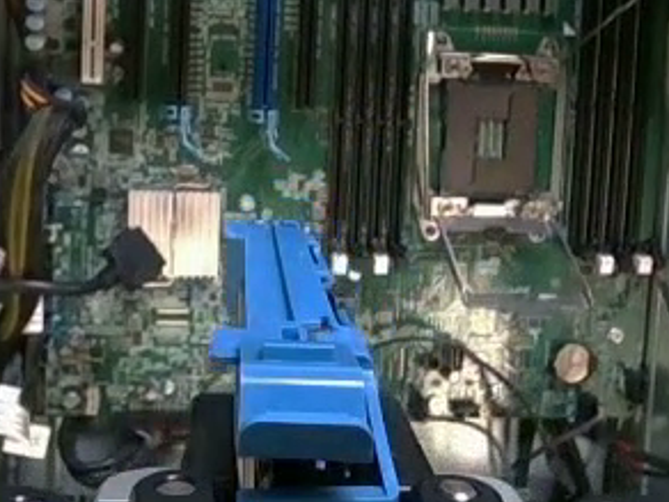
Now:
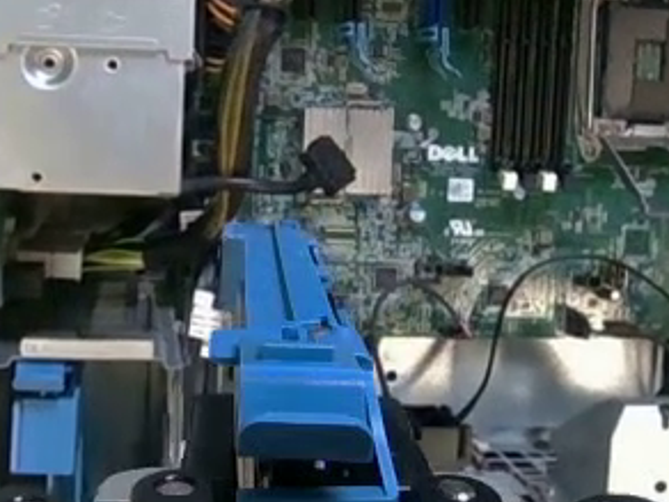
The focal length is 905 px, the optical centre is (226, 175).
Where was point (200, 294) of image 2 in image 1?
[4, 389]
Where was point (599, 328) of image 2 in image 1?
[438, 410]
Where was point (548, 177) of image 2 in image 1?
[380, 260]
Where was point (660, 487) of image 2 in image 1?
out of view
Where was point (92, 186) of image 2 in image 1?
out of view
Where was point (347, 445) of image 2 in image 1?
on the gripper
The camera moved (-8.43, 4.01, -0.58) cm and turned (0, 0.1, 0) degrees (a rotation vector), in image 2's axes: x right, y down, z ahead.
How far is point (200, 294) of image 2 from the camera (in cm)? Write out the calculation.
Same point in image 1: (4, 389)
Lens distortion: small
With the camera's turn undone = (4, 389) rotated by (0, -0.1, 0) degrees = (2, 389)
Disparity in x = 2 - 200 = -198 px
Pixels from centre = 2 - 226 = -224 px
Depth = (focal length · move right - pixels from centre · move ahead) / disparity = (905 · (-8.43) - (-224) · (-0.58)) / (-198) = (-7629.15 - 129.92) / (-198) = -7759.07 / (-198) = 39.2 cm
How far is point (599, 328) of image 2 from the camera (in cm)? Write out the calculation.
Same point in image 1: (438, 410)
Lens distortion: small
With the camera's turn undone = (438, 410) rotated by (0, -0.1, 0) degrees = (436, 410)
Disparity in x = 436 - 599 = -163 px
Pixels from centre = 436 - 226 = 210 px
Depth = (focal length · move right - pixels from centre · move ahead) / disparity = (905 · (-8.43) - 210 · (-0.58)) / (-163) = (-7629.15 - (-121.8)) / (-163) = -7507.35 / (-163) = 46.1 cm
